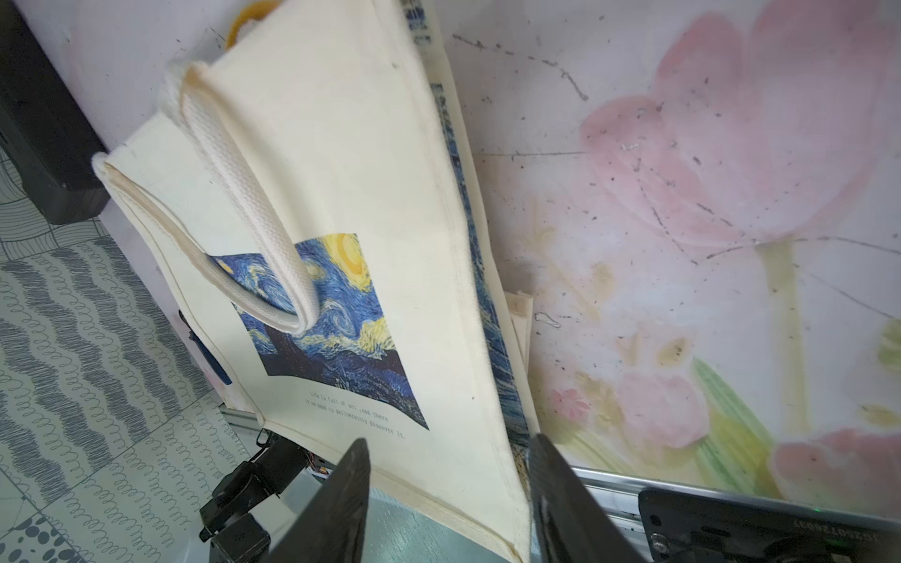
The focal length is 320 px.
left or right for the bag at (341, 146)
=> Left.
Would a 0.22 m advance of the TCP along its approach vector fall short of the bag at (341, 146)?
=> No.
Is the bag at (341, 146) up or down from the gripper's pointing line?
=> Up.
